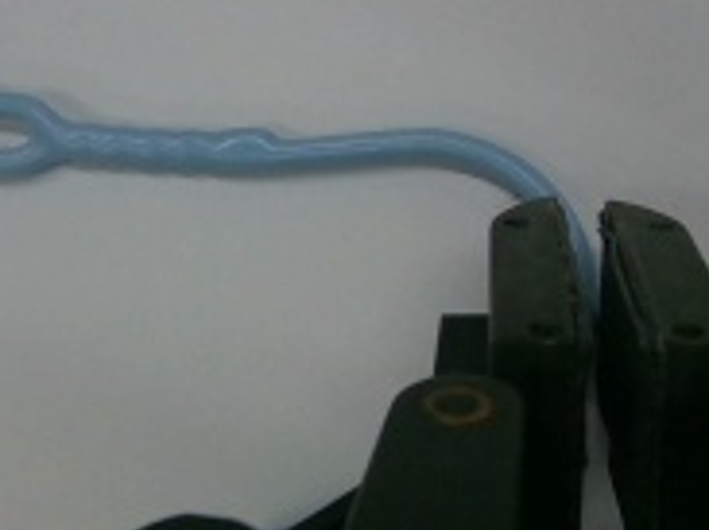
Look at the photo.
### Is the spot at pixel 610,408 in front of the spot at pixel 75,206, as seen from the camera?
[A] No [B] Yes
[B] Yes

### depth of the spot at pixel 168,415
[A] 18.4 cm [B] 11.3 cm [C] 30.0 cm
[B] 11.3 cm

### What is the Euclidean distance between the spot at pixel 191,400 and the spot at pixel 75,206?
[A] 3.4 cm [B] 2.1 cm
[A] 3.4 cm

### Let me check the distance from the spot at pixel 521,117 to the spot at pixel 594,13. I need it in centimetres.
2.0 cm

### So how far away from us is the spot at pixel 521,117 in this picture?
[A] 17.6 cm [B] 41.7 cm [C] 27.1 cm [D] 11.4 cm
[D] 11.4 cm

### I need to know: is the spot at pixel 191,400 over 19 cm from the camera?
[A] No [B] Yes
[A] No

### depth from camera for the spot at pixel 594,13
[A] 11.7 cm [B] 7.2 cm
[A] 11.7 cm

